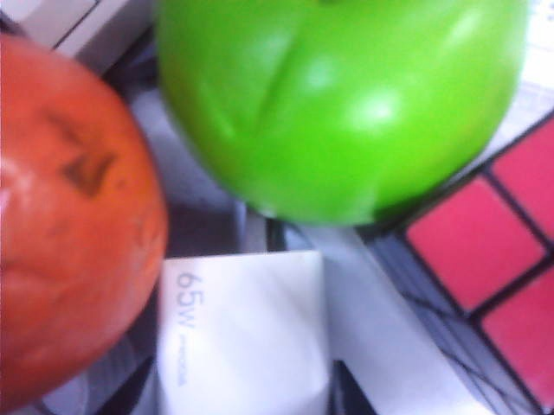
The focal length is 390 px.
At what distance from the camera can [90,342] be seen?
0.234 ft

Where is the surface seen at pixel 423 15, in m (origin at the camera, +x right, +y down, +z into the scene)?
(0.021, -0.029, 0.060)

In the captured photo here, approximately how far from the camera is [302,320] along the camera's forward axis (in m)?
0.085

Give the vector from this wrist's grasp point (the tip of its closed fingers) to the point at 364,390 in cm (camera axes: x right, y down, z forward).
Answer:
(3.3, 1.6, 2.2)

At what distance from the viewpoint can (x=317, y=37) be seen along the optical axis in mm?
62

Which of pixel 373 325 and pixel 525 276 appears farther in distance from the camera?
pixel 373 325

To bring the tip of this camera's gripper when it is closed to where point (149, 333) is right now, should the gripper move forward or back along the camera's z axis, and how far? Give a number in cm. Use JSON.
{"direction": "forward", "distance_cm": 2.7}

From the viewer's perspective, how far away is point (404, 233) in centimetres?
6.8

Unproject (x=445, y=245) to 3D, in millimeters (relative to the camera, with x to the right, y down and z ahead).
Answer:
(27, 6, 66)

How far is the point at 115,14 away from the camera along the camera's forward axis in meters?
0.121

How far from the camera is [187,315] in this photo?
85 mm

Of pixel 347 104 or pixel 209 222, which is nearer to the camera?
pixel 347 104

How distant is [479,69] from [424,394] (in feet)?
0.307

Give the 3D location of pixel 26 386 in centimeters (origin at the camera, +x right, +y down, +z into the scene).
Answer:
(-4.3, 3.0, 6.6)

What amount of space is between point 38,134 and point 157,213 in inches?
0.99

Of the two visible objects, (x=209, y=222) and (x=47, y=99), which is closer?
(x=47, y=99)

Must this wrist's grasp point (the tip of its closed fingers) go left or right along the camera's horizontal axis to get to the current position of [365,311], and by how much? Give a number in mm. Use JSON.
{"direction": "right", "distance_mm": 34}

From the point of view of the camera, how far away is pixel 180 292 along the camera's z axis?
0.085 m

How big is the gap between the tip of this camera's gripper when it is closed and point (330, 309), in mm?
36

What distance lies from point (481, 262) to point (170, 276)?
0.061 meters

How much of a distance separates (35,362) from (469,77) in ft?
0.277

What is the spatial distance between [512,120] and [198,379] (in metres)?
0.115

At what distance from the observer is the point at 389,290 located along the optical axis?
120 millimetres

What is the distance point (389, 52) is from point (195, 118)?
0.109 ft

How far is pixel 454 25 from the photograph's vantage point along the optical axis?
0.198 ft
